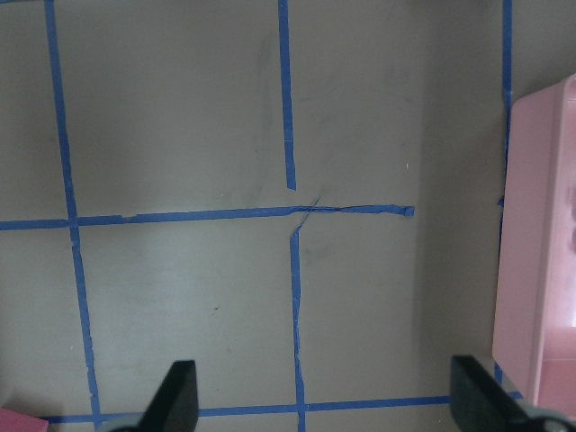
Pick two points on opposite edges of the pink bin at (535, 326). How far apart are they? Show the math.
True size ≈ 29.8 cm
Edge pixels: (534, 94), (534, 404)
Size in the image = 404 − 94 = 310 px
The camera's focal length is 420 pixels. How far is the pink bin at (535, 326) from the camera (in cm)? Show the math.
Depth = focal length × true size / size in the image = 420 × 29.8 / 310 = 40.4 cm
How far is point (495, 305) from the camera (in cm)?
48.4
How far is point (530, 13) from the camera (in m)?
0.437
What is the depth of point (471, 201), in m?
0.466
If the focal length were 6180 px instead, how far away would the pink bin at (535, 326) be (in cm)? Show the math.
Depth = focal length × true size / size in the image = 6180 × 29.8 / 310 = 594.1 cm
